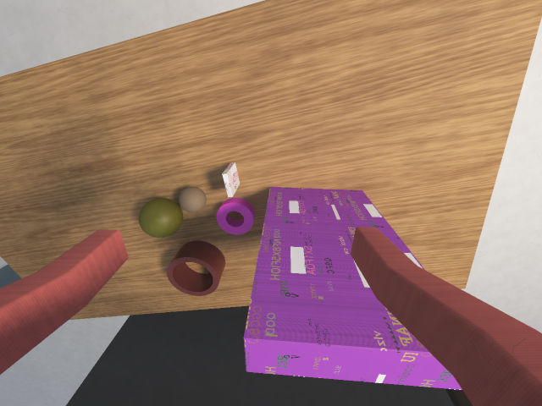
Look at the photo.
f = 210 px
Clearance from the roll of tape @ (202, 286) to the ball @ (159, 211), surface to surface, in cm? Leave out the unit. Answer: 4.4
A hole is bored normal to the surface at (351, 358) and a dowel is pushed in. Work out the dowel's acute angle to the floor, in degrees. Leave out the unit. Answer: 90
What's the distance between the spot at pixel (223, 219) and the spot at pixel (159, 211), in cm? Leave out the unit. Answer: 10.0
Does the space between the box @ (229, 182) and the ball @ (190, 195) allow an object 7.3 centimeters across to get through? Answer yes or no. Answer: no
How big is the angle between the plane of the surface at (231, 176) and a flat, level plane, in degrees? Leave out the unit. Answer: 89
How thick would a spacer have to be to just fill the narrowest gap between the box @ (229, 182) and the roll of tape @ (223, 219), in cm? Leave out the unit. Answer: 2.6
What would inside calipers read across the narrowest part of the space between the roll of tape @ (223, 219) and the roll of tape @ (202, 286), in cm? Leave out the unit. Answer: 5.8
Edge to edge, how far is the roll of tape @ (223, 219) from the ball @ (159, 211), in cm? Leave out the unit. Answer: 5.7
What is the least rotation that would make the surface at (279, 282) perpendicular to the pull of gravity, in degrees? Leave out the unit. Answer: 90
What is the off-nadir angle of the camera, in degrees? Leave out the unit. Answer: 27
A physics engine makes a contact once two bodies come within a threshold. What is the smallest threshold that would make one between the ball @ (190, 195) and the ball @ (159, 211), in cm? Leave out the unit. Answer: 0.8
